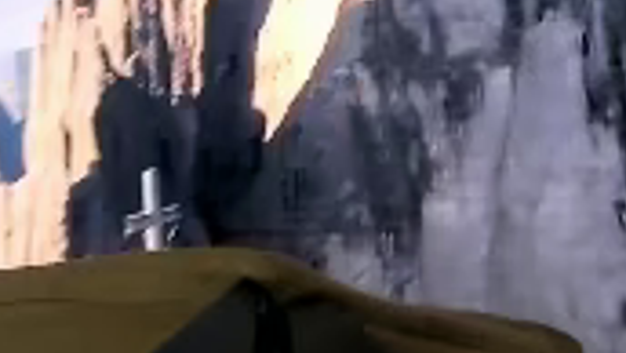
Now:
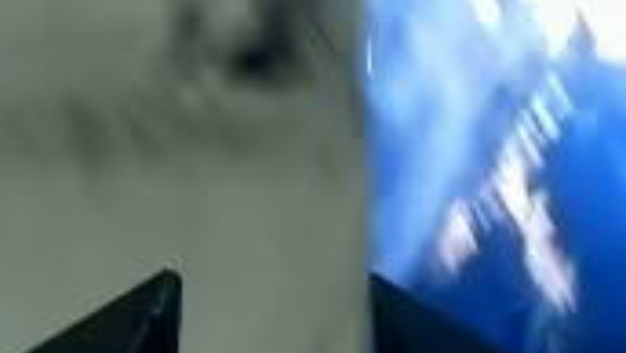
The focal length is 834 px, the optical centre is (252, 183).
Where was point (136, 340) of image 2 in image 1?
on the gripper
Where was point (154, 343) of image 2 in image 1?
on the gripper
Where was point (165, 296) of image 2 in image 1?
on the gripper
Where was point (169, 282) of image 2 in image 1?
on the gripper
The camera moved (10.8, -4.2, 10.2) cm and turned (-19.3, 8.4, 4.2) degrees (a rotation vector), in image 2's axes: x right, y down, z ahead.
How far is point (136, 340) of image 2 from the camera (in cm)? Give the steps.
In image 1: it moves with the camera, so can't triangulate
Depth ≈ 13.4 cm
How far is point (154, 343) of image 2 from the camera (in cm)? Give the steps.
In image 1: it moves with the camera, so can't triangulate
Depth ≈ 14.4 cm
